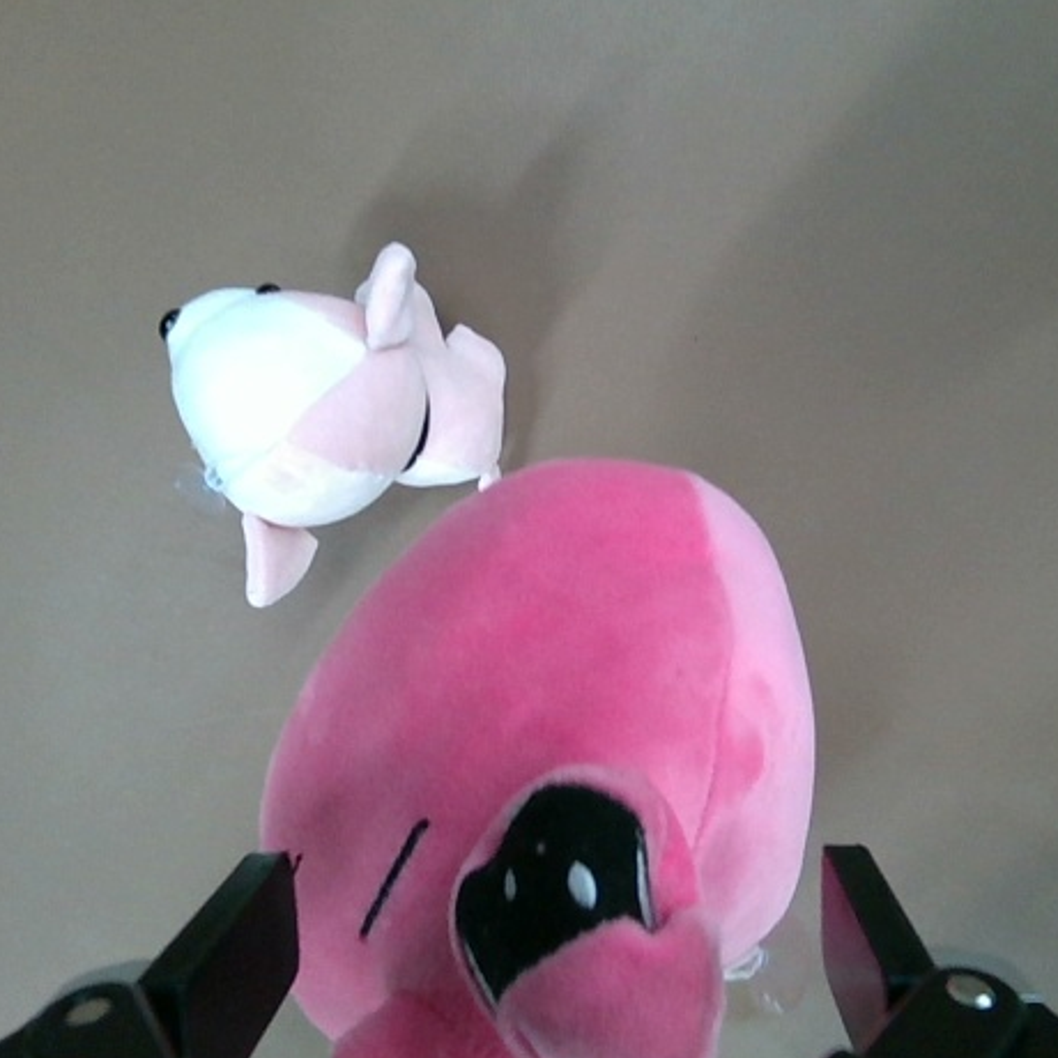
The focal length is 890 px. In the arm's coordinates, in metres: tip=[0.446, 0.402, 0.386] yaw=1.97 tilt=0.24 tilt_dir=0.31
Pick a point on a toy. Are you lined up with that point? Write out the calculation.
Toy: pixel (537, 792)
Where the gripper would land: (558, 861)
Error right in the image ≈ -0.003 m
Error up in the image ≈ 0.016 m
Image right, in the arm's axes = (cos(yaw), sin(yaw)) = (cos(1.97), sin(1.97)) = (-0.389, 0.921)
Image up, in the arm's axes = (-sin(yaw), cos(yaw)) = (-0.921, -0.389)
Move = error right × image right + error up × image up = -0.003 × (-0.389, 0.921) + 0.016 × (-0.921, -0.389) = (-0.014, -0.009) m
New position = tip + move = (0.446, 0.402) + (-0.014, -0.009) = (0.432, 0.393) m
Length of the move = √((-0.014)² + (-0.009)²) = 0.017 m
Lined up (within 0.02 m)? 0.017 < 0.02, so yes
